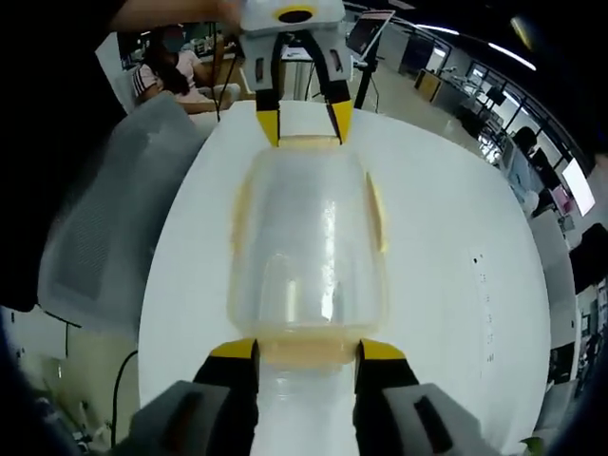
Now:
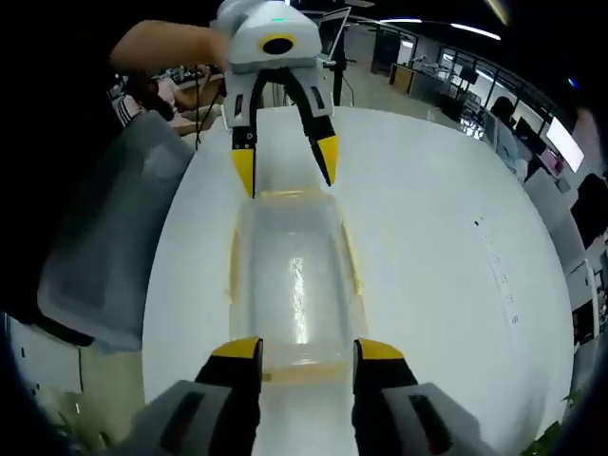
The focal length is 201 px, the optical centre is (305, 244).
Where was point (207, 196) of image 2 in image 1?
[214, 189]
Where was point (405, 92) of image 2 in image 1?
[428, 99]
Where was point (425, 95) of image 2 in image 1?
[448, 105]
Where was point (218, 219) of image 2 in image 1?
[222, 217]
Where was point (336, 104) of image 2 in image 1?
[359, 104]
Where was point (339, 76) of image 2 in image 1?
[367, 77]
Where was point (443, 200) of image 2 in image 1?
[446, 229]
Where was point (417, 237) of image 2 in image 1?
[413, 265]
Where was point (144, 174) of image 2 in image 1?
[153, 157]
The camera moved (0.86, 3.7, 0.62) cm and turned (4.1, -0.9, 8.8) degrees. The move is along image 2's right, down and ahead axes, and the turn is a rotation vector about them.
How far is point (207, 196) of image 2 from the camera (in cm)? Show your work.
Match in image 1: (214, 189)
Lens distortion: too large to triangulate
Depth by eye ≈ 31.3 cm
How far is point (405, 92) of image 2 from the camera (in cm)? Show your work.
Match in image 1: (428, 99)
Lens distortion: too large to triangulate
Depth by eye ≈ 321.1 cm
